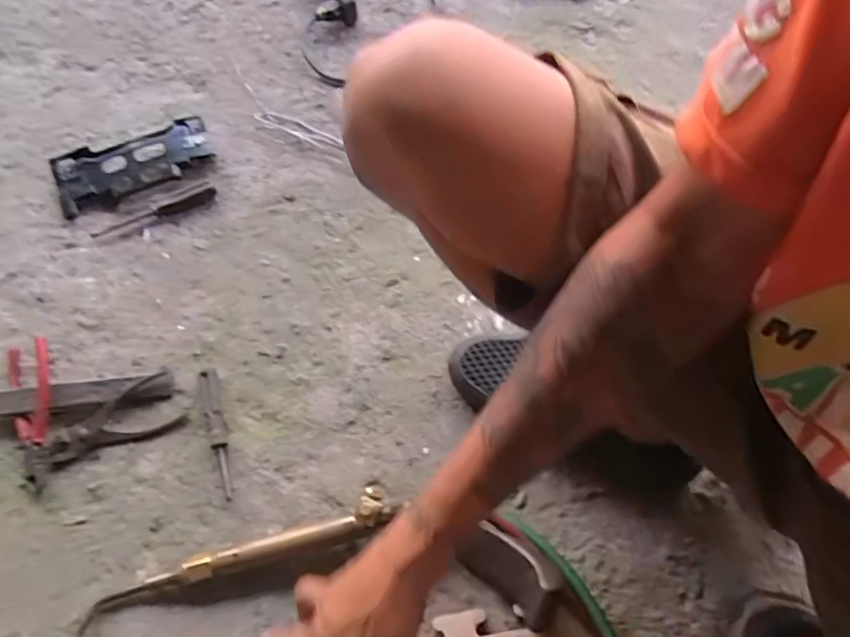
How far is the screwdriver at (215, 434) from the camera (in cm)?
65.8
